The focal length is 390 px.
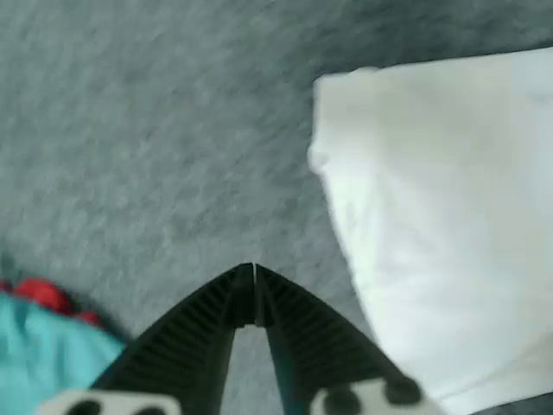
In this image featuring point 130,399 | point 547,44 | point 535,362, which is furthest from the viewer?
point 535,362

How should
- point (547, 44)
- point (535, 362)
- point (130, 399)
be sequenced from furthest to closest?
point (535, 362), point (547, 44), point (130, 399)

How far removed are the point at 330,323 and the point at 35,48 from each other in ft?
0.843

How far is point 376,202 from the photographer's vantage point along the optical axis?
0.230m

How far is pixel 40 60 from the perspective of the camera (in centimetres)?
24.8

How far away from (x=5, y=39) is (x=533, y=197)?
0.335 metres

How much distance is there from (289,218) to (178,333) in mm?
148

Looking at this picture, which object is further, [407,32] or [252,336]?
[252,336]

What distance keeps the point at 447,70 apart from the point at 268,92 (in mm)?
100

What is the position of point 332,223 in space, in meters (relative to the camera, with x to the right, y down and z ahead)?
(0.035, 0.009, 0.235)

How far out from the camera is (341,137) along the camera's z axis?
0.747ft

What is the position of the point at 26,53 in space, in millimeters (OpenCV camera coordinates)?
(-158, -99, 248)

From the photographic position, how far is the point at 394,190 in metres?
0.228

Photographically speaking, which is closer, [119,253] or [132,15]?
[132,15]

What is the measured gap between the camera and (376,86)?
221 mm

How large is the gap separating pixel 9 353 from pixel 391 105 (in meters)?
0.279

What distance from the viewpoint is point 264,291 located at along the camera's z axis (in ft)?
0.381

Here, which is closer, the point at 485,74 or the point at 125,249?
the point at 485,74

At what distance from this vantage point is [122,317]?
0.266 metres

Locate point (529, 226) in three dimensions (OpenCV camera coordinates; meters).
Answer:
(0.143, 0.010, 0.220)

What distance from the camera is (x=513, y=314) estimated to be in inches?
9.00

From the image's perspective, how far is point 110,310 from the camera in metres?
0.267

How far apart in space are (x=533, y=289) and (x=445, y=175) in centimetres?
8.3
